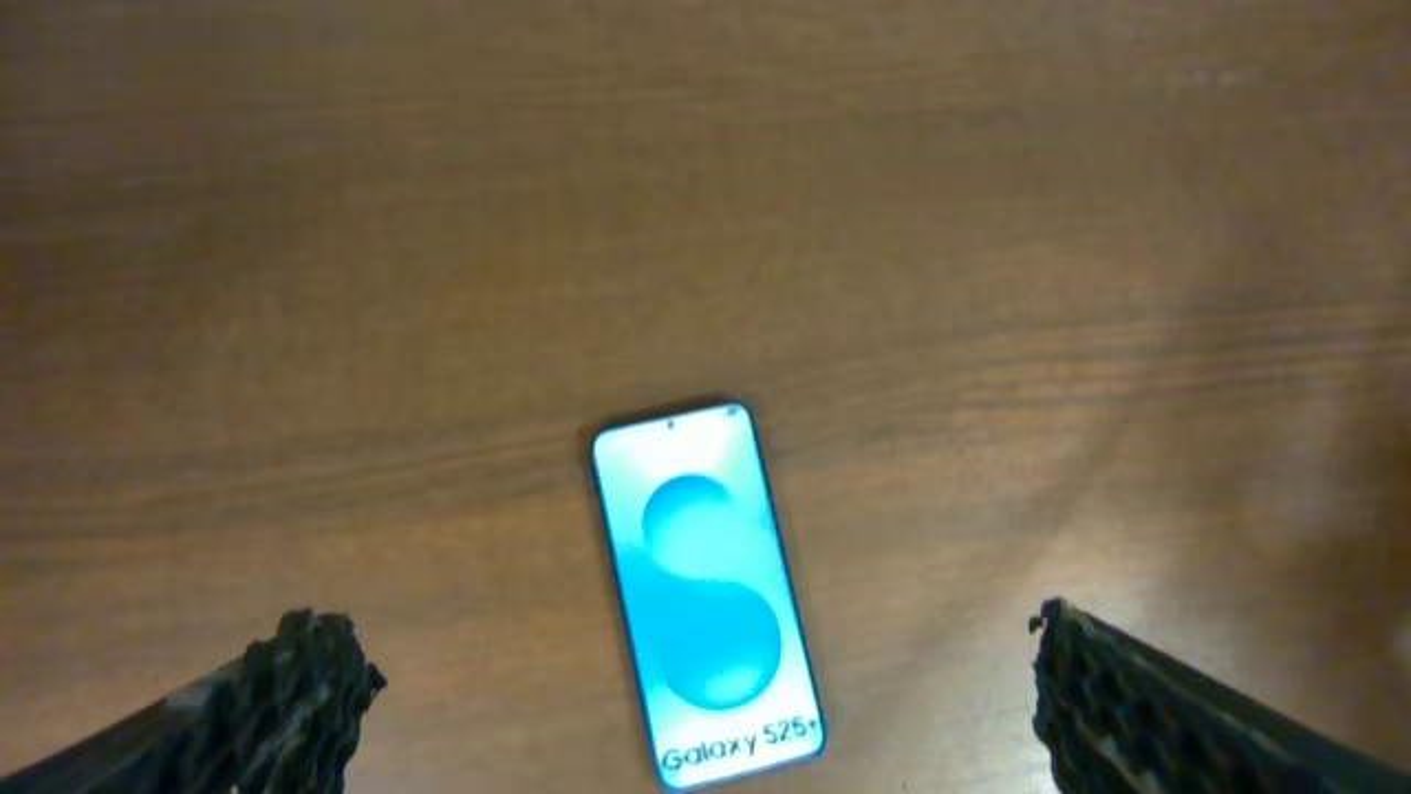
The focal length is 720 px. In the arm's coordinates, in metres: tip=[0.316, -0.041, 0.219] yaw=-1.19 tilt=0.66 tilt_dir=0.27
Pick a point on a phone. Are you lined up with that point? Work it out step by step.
Phone: pixel (728, 687)
Where the gripper would land, going straight down: (661, 574)
Offset right in the picture: about 0.030 m
Offset up in the picture: about -0.046 m
Picture right, in the arm's axes = (cos(yaw), sin(yaw)) = (cos(-1.19), sin(-1.19)) = (0.372, -0.928)
Picture up, in the arm's axes = (-sin(yaw), cos(yaw)) = (0.928, 0.372)
Move = offset right * picture right + offset up * picture up = 0.030 * (0.372, -0.928) + (-0.046) * (0.928, 0.372) = (-0.032, -0.045) m
Goal = tip + move = (0.316, -0.041) + (-0.032, -0.045) = (0.284, -0.086) m
Length of the move = sqrt((-0.032)^2 + (-0.045)^2) = 0.055 m
Lined up (within 0.02 m)? 0.055 >= 0.02, so no
